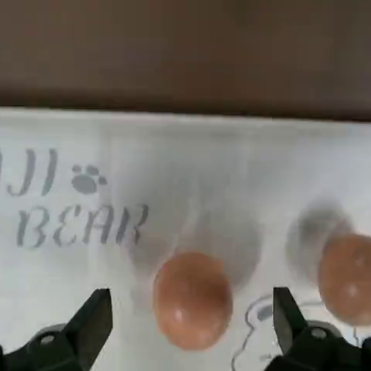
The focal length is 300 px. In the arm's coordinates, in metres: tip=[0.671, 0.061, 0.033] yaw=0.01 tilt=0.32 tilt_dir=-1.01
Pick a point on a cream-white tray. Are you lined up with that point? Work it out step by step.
Cream-white tray: at (218, 169)
Where the gripper would land: (195, 291)
Offset right in the picture ≈ 0.017 m
Offset up in the picture ≈ 0.059 m
Picture right, in the arm's axes = (cos(yaw), sin(yaw)) = (cos(0.01), sin(0.01)) = (1.000, 0.010)
Picture up, in the arm's axes = (-sin(yaw), cos(yaw)) = (-0.010, 1.000)
Move = offset right × picture right + offset up × picture up = 0.017 × (1.000, 0.010) + 0.059 × (-0.010, 1.000) = (0.016, 0.059) m
Target = tip + move = (0.671, 0.061) + (0.016, 0.059) = (0.687, 0.120) m
Distance to move = √(0.016² + 0.059²) = 0.061 m
Lined up (within 0.02 m)? 0.061 ≥ 0.02, so no
